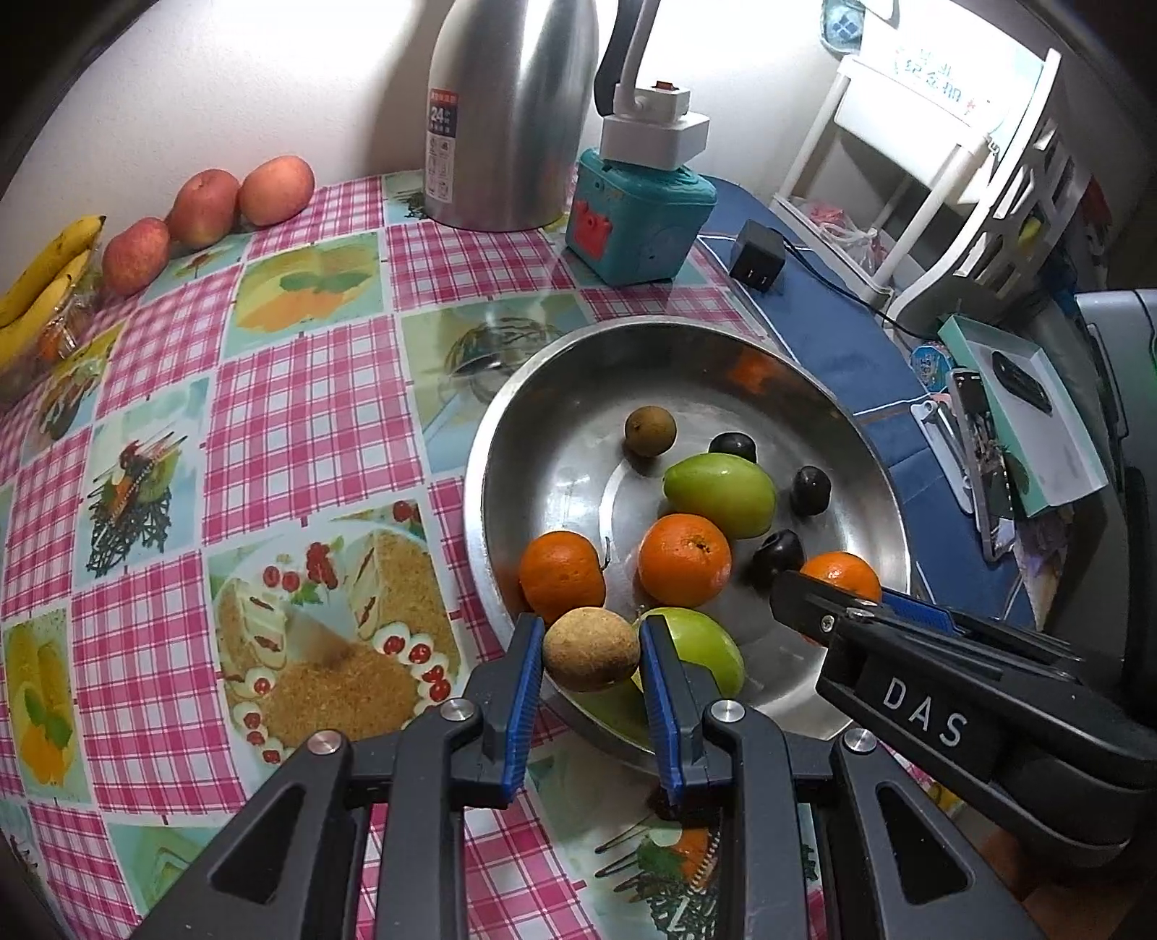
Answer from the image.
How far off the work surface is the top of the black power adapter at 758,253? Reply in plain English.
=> Its top is 0.038 m up.
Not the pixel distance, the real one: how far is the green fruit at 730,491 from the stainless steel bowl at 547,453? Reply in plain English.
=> I'd say 0.086 m.
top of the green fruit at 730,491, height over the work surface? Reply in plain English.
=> It reaches 0.038 m.
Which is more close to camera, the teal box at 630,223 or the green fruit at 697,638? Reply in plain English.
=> The green fruit is closer.
